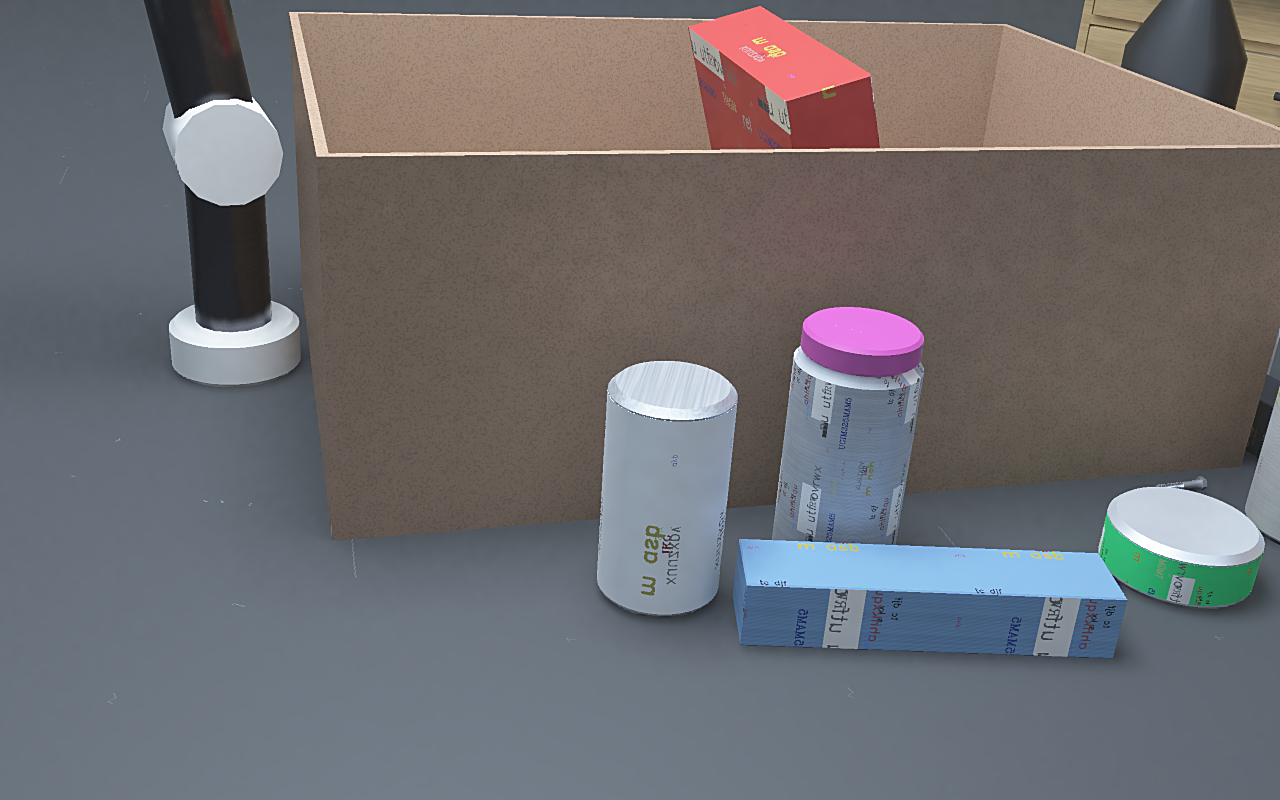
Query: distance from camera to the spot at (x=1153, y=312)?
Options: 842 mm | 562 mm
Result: 842 mm
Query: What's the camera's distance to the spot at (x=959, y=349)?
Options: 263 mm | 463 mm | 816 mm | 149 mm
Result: 816 mm
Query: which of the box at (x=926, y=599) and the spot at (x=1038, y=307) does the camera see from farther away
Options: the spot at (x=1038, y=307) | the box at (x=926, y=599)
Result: the spot at (x=1038, y=307)
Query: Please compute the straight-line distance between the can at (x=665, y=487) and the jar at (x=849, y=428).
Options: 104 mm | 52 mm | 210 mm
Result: 104 mm
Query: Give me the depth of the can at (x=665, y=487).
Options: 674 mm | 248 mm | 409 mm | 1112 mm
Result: 674 mm
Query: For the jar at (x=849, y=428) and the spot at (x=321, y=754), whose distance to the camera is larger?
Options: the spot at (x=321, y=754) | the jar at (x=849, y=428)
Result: the jar at (x=849, y=428)
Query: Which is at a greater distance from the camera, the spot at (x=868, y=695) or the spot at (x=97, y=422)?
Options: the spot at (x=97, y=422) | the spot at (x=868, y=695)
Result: the spot at (x=97, y=422)
